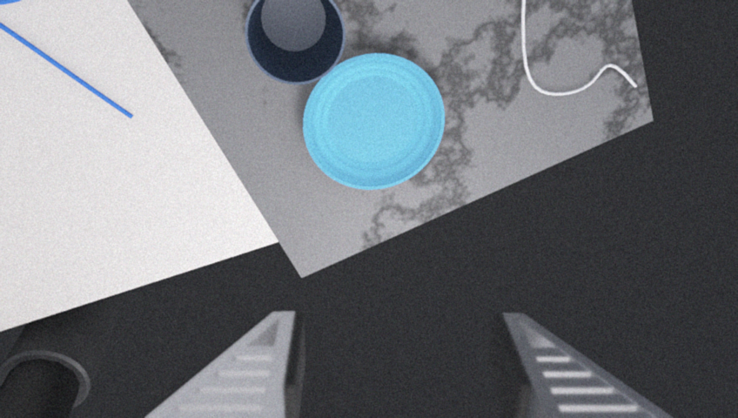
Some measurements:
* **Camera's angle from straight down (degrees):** 29 deg
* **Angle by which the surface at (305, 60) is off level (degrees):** 80 deg
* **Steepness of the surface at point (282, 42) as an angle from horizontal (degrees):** 1 deg
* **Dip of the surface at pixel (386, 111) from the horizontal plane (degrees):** 0 deg
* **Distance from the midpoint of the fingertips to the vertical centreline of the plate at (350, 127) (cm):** 12 centimeters
